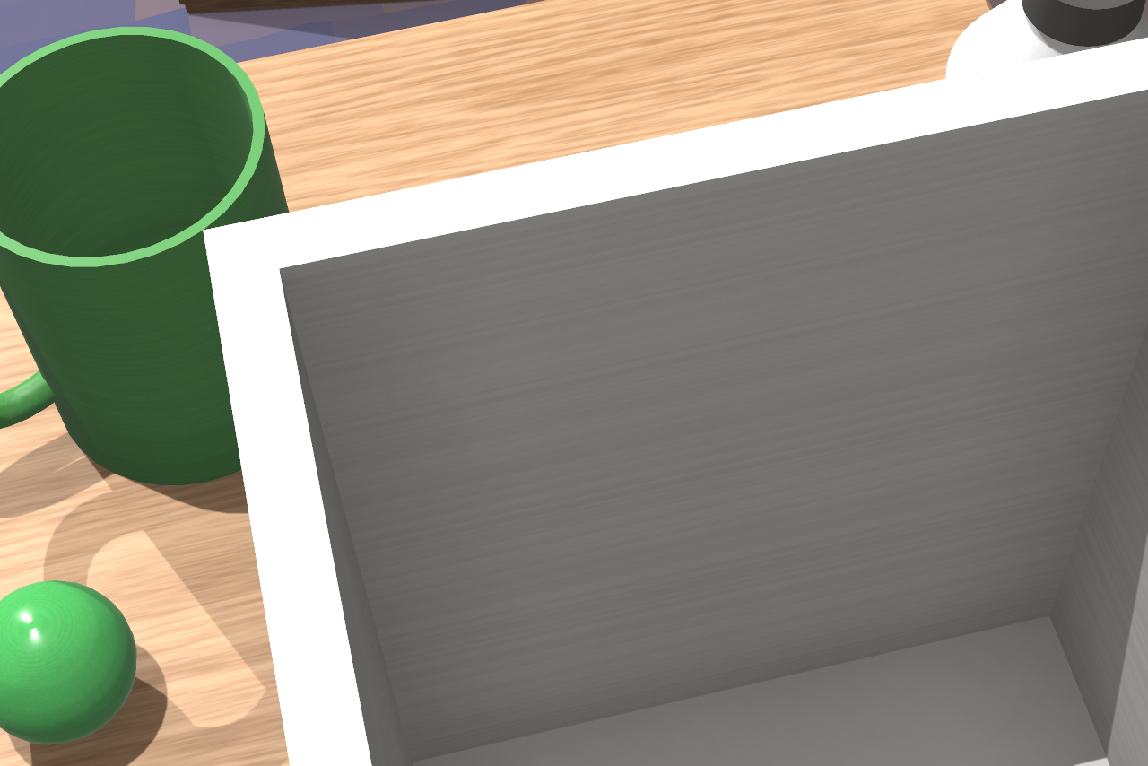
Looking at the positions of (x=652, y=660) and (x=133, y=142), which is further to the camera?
(x=133, y=142)

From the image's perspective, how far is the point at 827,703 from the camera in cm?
54.1

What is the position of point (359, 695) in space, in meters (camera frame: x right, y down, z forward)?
(-0.033, 0.048, 0.312)

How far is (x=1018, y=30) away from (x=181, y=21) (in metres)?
1.55

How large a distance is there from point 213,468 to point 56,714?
0.09 meters

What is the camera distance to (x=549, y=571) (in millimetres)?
468

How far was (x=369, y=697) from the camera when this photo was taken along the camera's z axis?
352mm

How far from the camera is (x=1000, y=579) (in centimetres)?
52.7

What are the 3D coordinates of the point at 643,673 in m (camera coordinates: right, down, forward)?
(0.018, 0.075, 0.524)

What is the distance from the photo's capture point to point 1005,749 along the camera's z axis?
1.745 feet

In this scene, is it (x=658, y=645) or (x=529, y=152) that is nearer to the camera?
(x=658, y=645)

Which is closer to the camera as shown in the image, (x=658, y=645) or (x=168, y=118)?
(x=658, y=645)

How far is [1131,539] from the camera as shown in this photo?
0.48 m

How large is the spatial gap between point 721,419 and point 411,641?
0.10m

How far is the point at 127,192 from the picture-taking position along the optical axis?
1.958 ft

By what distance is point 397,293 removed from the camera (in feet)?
1.21

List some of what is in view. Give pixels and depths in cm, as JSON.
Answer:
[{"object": "ball", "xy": [62, 662], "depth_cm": 51.7}]

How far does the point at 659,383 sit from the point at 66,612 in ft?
0.63
